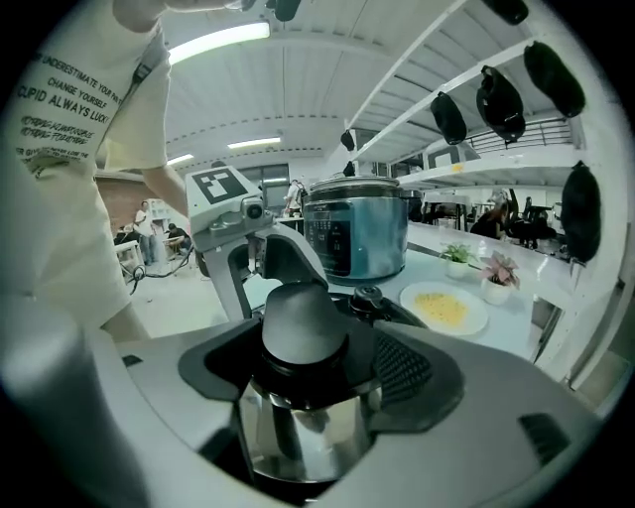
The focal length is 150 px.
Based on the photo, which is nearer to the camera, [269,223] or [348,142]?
[269,223]

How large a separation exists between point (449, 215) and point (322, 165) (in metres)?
3.965

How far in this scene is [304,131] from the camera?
3.238m

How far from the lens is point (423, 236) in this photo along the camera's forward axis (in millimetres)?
911

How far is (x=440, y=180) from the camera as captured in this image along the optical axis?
688mm

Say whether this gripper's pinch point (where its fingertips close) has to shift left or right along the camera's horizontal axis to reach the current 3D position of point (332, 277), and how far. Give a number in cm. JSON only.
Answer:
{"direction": "right", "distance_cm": 4.4}

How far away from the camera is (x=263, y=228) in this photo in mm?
185

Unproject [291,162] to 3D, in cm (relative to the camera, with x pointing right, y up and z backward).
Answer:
(-77.3, 291.8, -457.5)

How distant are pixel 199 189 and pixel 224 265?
9.5 cm

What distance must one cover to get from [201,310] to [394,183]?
6.421 feet

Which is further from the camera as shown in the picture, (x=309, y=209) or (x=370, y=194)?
(x=309, y=209)

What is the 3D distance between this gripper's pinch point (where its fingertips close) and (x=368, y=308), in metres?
0.073

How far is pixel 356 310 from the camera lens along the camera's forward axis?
0.488 ft

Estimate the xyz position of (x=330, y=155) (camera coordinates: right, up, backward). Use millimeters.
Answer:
(541, 3093, -4439)

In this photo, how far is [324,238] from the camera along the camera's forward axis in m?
0.279

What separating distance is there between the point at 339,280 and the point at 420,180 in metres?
0.874

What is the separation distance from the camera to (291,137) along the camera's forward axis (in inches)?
137.06

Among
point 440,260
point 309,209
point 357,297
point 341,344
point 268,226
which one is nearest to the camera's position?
point 341,344

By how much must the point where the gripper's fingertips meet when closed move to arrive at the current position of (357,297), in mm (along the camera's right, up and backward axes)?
(53, 3, -45)

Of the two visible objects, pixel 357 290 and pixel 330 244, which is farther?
pixel 330 244

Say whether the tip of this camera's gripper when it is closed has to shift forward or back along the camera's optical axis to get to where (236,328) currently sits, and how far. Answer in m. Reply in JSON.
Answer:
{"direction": "back", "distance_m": 0.040}

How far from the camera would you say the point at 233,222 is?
0.157m

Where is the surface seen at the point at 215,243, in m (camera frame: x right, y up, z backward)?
(-0.106, 0.006, -0.145)

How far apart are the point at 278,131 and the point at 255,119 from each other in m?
0.752

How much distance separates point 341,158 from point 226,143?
3.333 meters

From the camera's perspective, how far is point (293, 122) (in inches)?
108.96

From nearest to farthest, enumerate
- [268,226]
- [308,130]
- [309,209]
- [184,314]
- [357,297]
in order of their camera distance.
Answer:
[357,297] → [268,226] → [309,209] → [184,314] → [308,130]
